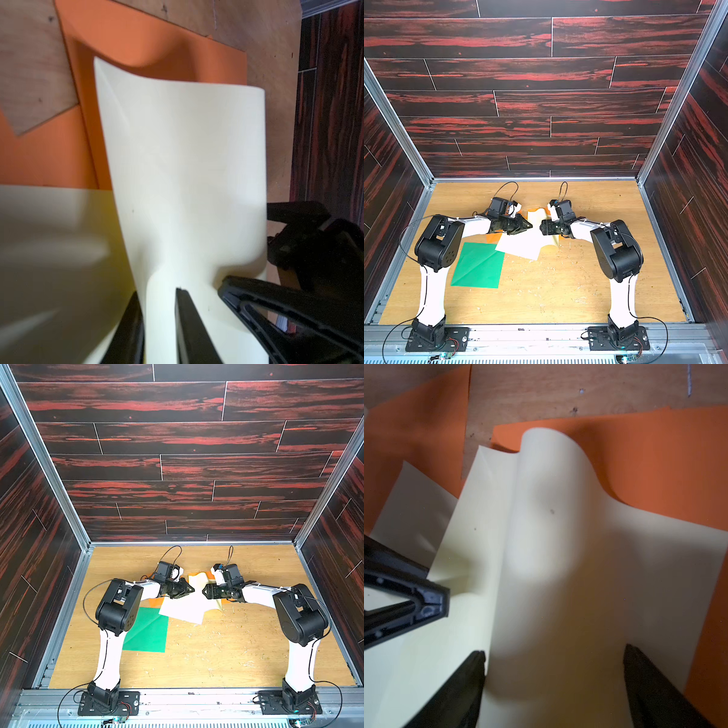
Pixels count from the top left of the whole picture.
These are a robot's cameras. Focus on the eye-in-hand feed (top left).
For alignment with the cream paper near (183, 173), how should the TCP move across and up or down in its own frame in inches? Tell me briefly. Move the gripper 0.5 inches right and 1.8 inches up.
How far is the cream paper near (183, 173) beyond where the jaws currently end, along the gripper axis in inches? Tell me briefly. The cream paper near (183, 173): 1.2 inches.
